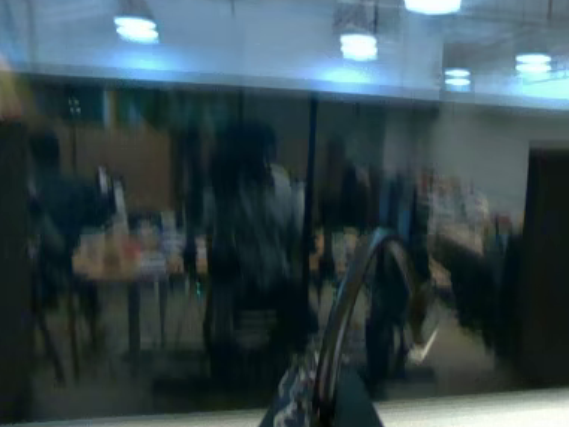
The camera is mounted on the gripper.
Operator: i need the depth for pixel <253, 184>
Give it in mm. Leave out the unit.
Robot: 624
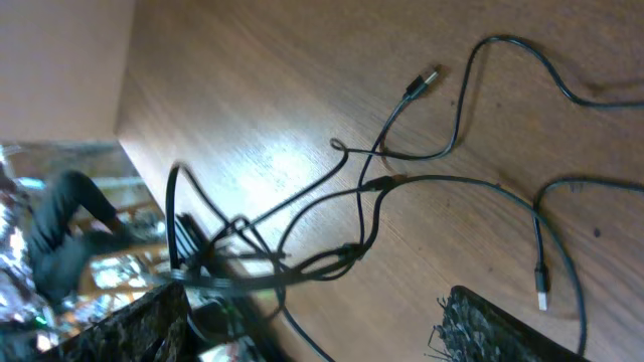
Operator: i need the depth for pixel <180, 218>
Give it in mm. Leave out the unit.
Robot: 575
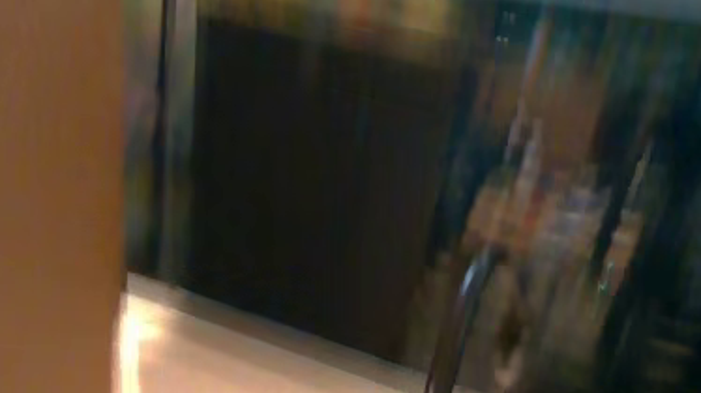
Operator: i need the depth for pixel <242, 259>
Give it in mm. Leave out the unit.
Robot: 1537
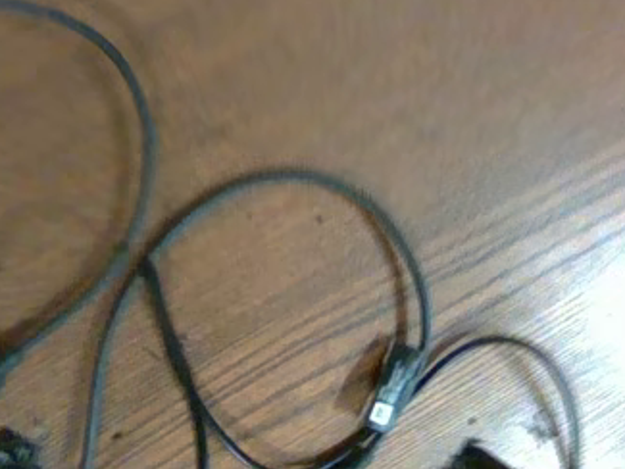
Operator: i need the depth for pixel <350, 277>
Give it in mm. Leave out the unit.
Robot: 252
